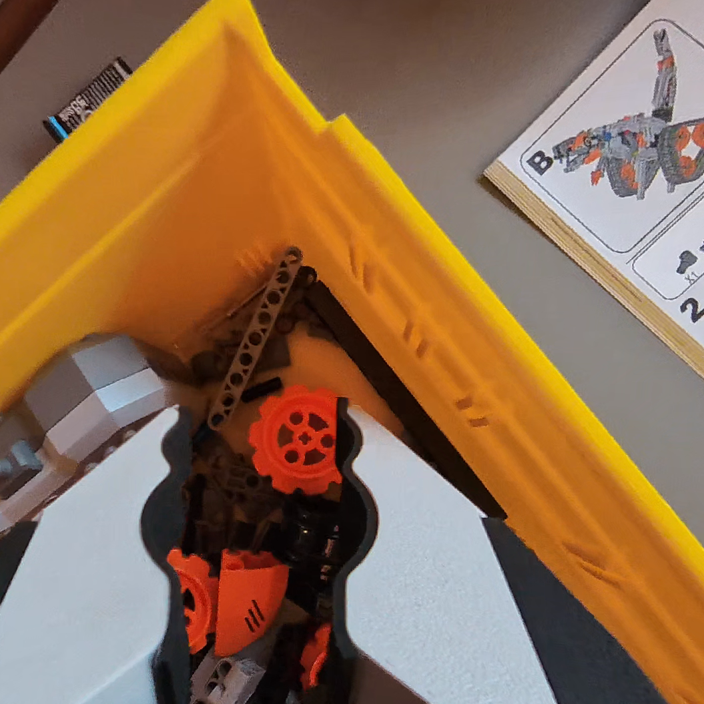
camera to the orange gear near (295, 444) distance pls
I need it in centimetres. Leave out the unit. 17.6
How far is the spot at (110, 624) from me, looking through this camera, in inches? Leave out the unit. 2.5
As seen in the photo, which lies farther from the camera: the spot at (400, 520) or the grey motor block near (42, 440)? grey motor block near (42, 440)
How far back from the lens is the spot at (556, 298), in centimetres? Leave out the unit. 20.9
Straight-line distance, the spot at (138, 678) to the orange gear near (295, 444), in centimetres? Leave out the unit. 11.9
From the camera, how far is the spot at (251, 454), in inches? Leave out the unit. 7.7
